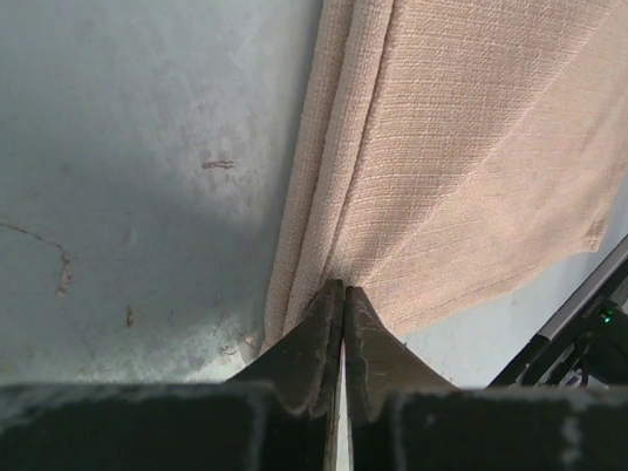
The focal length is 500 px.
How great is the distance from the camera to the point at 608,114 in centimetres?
23.4

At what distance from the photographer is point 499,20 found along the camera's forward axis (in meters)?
0.139

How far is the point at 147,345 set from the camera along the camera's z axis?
0.116 metres

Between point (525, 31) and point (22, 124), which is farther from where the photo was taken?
point (525, 31)

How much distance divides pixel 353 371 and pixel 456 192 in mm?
104

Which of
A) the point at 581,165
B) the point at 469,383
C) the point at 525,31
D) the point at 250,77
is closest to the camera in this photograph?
the point at 250,77

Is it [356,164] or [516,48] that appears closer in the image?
[356,164]

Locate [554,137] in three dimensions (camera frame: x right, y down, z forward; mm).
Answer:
(103, -42, 207)

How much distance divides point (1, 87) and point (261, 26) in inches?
1.81

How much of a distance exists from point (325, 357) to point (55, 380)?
0.056 meters

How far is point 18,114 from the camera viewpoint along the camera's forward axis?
3.10 inches

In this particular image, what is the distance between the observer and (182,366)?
12.6 centimetres

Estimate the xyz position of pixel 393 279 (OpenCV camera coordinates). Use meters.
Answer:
(0.026, 0.015, 0.165)

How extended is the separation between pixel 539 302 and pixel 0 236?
0.307 m

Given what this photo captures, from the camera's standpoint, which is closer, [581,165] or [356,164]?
[356,164]

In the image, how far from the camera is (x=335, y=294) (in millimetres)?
130

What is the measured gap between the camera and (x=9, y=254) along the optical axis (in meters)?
0.087

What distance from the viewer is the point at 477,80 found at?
145mm

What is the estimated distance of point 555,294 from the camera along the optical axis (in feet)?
1.111

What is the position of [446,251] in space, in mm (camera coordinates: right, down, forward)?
(49, 6, 182)

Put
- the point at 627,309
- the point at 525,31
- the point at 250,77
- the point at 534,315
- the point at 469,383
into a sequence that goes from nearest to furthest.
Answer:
the point at 250,77, the point at 525,31, the point at 469,383, the point at 534,315, the point at 627,309

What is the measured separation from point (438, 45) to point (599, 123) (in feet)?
0.483
